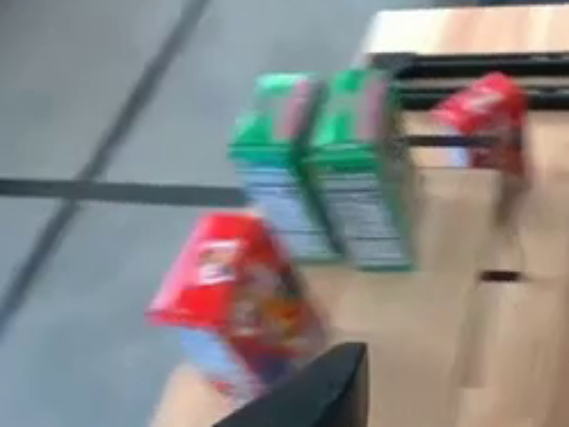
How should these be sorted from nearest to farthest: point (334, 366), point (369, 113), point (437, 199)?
point (334, 366) < point (369, 113) < point (437, 199)

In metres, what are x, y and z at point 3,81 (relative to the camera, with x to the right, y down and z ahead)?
(-0.950, -0.458, 2.903)

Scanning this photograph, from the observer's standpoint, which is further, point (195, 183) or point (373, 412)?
point (195, 183)

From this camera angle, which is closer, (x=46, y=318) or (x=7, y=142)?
(x=46, y=318)

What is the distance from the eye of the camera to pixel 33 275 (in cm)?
217.6

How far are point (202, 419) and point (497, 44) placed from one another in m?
0.57

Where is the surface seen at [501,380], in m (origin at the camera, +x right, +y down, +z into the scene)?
(0.179, 0.139, 0.592)

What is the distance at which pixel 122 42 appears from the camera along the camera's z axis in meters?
2.83

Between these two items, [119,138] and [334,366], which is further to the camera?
[119,138]

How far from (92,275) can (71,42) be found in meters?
1.17

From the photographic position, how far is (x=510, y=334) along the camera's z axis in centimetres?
61.5

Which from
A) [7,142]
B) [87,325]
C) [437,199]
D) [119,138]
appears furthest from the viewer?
[7,142]

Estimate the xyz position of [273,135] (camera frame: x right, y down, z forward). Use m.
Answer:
(-0.005, -0.047, 0.468)

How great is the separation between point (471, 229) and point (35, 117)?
2374mm

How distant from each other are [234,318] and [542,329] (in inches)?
12.54

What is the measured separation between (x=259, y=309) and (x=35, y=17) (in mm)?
2968

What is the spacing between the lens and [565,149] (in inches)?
28.59

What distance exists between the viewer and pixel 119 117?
2.54 meters

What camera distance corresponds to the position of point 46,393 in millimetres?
1884

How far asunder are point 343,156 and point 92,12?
9.151ft

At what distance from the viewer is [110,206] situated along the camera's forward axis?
225.7 cm

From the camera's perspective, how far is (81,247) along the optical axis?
218.9 centimetres

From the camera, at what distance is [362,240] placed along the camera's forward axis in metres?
0.50
